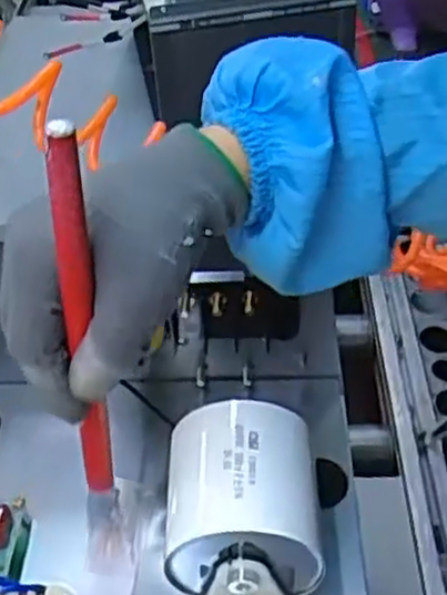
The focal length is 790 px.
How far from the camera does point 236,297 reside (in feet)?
1.565

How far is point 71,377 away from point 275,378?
215 mm

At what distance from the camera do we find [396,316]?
873 millimetres

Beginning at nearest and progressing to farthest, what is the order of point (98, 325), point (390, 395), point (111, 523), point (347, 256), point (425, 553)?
point (98, 325), point (347, 256), point (111, 523), point (425, 553), point (390, 395)

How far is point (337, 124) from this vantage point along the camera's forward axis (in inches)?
13.61

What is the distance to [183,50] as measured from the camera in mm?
938

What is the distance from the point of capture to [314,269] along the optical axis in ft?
1.263

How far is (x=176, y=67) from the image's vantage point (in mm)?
961

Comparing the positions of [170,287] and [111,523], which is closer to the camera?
[170,287]

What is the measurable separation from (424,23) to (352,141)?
0.952 m

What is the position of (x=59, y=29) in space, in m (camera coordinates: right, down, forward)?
(-0.247, -0.403, 1.143)

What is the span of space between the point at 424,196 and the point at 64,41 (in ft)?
2.953

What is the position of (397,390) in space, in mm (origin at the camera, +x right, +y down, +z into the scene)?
(176, 92, 822)

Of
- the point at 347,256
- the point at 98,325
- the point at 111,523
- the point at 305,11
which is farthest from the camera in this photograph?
the point at 305,11

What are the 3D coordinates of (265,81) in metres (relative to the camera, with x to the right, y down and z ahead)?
(0.018, -0.094, 0.334)

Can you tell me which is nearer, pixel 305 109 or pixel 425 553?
pixel 305 109

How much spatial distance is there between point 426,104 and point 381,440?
1.724ft

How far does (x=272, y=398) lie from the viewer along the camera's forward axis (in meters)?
0.537

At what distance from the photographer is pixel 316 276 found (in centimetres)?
38.8

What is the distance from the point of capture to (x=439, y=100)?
34.3cm

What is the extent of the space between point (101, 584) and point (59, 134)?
27.8 centimetres

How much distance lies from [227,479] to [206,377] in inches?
5.57

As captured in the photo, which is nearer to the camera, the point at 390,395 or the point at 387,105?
the point at 387,105
